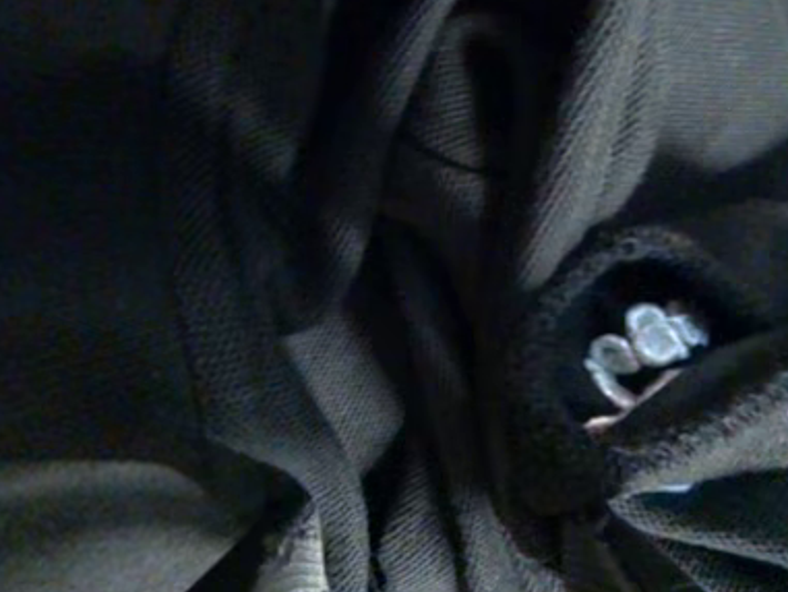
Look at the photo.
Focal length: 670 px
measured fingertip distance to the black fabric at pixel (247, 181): 5.4 cm
